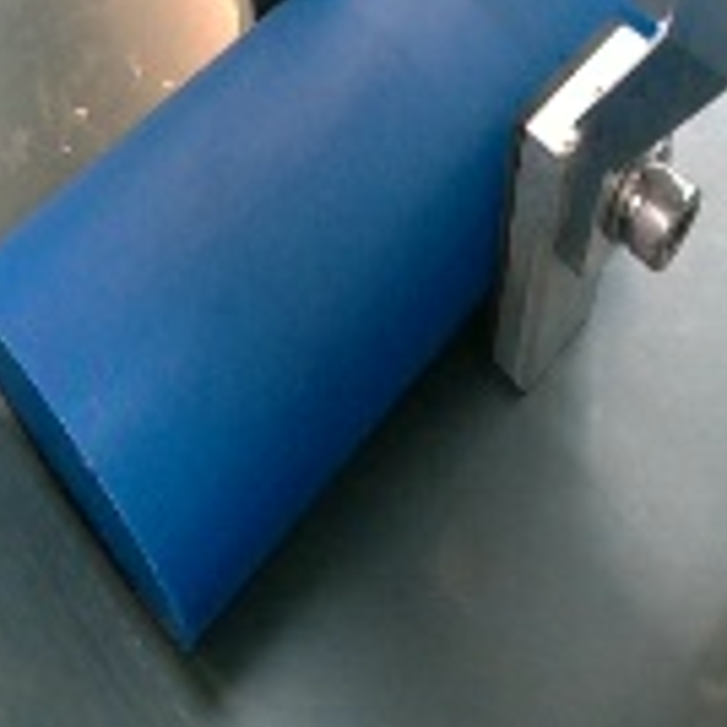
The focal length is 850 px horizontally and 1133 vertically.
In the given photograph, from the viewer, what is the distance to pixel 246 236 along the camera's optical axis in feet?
0.379

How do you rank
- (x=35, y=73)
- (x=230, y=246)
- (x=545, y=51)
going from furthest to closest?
(x=35, y=73) → (x=545, y=51) → (x=230, y=246)

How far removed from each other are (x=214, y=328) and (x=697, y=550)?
0.239ft

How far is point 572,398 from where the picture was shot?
134 millimetres

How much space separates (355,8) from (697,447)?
0.243ft

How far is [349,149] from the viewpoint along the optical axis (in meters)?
0.123

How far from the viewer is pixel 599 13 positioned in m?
0.141

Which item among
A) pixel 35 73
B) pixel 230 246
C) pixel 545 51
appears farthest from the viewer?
pixel 35 73

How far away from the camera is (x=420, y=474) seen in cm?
12.9

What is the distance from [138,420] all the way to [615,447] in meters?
0.071

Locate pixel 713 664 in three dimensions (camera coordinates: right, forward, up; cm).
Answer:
(4.8, 11.5, -3.1)

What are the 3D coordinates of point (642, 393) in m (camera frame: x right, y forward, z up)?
(0.044, 0.134, -0.004)

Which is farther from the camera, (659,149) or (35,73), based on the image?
(35,73)

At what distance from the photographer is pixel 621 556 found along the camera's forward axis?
12.2 centimetres

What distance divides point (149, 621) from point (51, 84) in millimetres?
92

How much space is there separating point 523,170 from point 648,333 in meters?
0.036

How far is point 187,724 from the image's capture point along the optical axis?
10.6 centimetres

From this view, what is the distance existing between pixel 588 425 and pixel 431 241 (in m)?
0.033

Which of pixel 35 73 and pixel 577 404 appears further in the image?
pixel 35 73

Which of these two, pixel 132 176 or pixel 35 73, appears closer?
pixel 132 176

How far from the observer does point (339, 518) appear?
0.413 feet

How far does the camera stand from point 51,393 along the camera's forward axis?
10.6cm

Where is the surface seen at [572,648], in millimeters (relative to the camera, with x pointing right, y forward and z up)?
(29, 116, -29)
